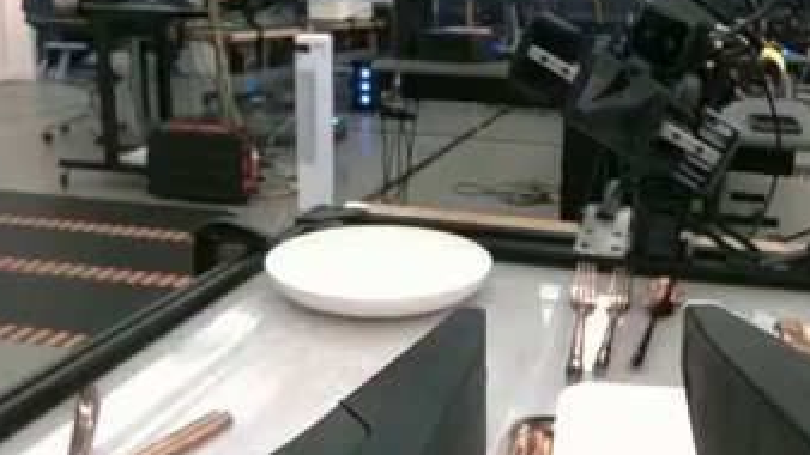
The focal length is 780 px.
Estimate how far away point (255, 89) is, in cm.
425.2
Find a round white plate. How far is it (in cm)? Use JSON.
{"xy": [375, 271], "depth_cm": 71.4}
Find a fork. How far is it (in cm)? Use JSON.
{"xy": [581, 290], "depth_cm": 70.4}
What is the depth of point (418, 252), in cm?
75.5
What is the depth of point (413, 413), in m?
0.072
